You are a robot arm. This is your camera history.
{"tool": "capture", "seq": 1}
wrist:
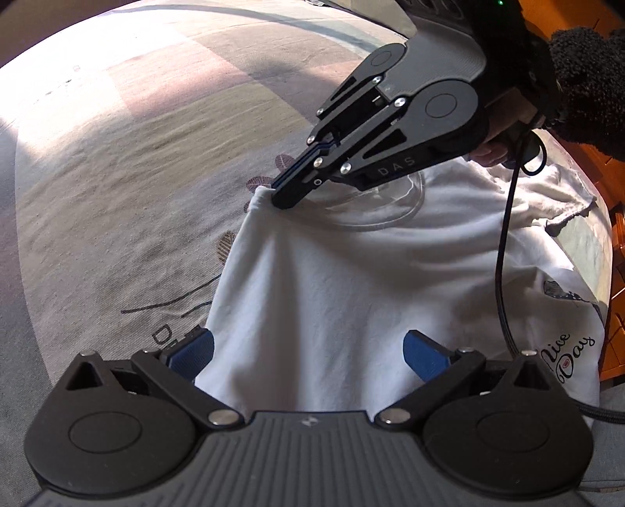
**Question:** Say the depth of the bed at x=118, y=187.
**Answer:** roughly 23 centimeters

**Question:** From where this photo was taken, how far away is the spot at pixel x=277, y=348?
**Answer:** roughly 18 centimeters

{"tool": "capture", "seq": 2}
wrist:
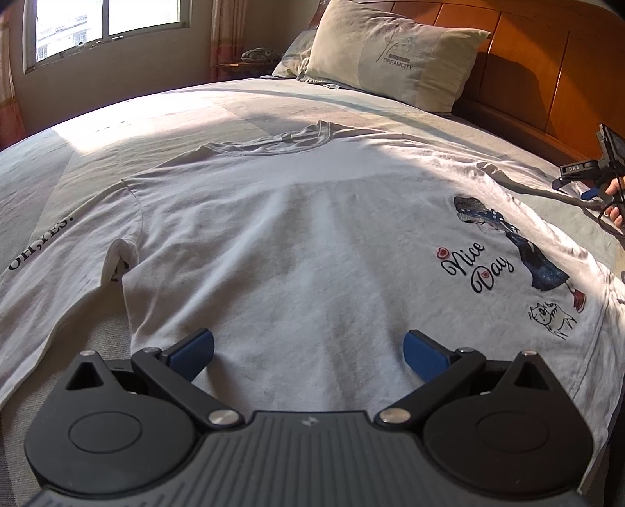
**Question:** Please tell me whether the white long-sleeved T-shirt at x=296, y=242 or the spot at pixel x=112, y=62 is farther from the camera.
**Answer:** the spot at pixel x=112, y=62

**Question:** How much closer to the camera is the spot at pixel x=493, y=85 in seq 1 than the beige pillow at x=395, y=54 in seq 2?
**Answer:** 62 centimeters

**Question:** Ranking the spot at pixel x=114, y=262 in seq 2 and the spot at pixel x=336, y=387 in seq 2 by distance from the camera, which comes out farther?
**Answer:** the spot at pixel x=114, y=262 in seq 2

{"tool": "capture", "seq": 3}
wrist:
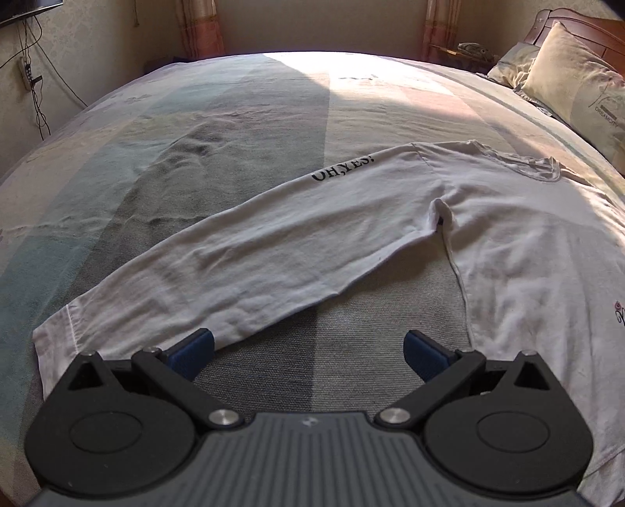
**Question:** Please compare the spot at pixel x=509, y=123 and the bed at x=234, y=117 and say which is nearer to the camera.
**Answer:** the bed at x=234, y=117

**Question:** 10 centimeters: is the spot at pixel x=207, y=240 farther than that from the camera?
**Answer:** yes

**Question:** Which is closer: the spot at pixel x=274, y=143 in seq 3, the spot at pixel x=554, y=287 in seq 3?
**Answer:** the spot at pixel x=554, y=287 in seq 3

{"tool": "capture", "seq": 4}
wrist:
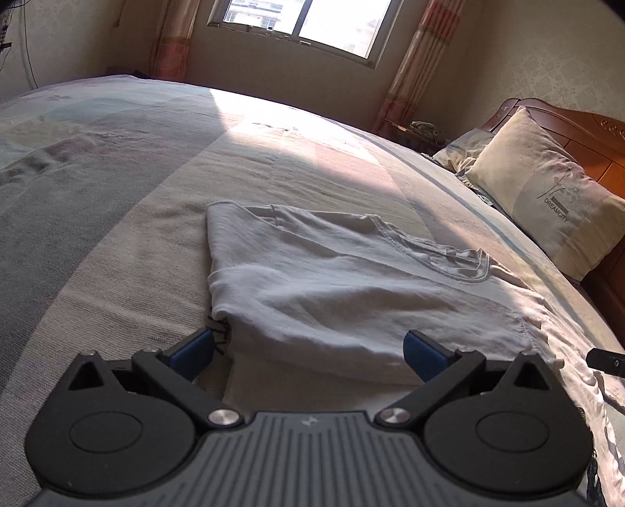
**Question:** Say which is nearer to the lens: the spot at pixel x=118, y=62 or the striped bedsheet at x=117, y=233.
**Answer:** the striped bedsheet at x=117, y=233

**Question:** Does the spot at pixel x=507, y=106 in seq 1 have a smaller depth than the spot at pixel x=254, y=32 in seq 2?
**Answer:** yes

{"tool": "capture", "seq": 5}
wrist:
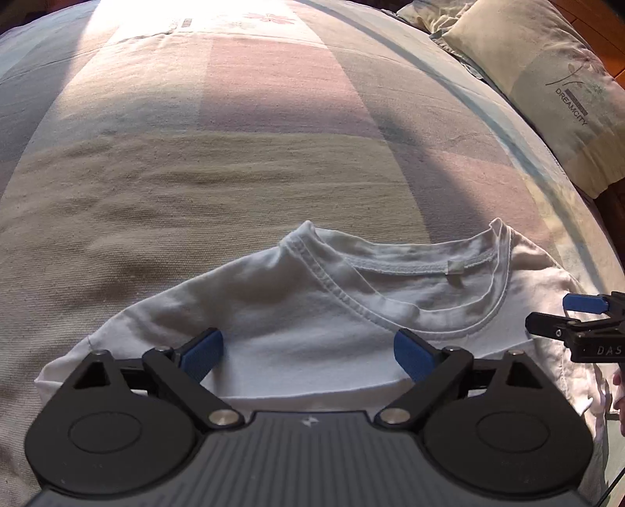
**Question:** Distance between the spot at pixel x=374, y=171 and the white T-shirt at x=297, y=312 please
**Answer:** roughly 14 centimeters

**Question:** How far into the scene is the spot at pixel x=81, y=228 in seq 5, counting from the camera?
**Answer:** roughly 14 centimeters

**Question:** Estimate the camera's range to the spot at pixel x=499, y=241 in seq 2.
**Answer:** roughly 24 centimeters

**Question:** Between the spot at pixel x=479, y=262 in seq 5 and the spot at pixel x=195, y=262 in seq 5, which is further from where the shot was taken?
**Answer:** the spot at pixel x=479, y=262 in seq 5

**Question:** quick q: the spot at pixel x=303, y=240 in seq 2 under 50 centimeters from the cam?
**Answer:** yes

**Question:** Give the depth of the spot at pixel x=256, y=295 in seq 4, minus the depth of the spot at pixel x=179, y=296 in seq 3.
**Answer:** -3 centimeters

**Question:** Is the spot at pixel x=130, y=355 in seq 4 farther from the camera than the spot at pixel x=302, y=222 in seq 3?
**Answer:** no

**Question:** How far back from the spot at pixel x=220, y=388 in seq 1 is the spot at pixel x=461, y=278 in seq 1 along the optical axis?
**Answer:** roughly 7 centimeters

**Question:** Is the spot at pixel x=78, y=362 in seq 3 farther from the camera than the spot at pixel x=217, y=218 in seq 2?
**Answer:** no

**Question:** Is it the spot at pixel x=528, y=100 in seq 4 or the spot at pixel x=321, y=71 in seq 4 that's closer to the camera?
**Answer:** the spot at pixel x=528, y=100 in seq 4

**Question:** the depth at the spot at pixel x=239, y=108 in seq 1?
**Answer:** roughly 31 centimeters

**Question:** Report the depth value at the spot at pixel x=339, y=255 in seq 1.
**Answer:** roughly 22 centimeters

